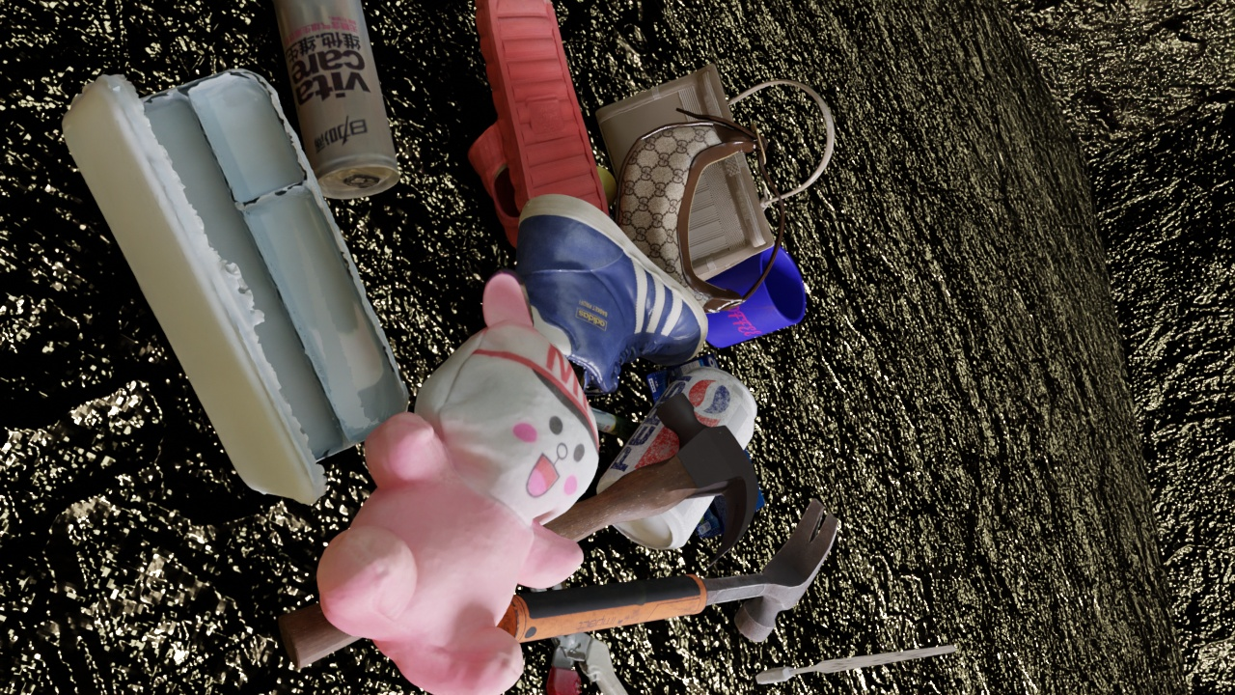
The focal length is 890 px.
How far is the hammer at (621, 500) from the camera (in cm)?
54.4
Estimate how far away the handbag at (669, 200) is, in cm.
73.4
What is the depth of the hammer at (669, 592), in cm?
63.9
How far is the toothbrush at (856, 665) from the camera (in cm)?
71.2
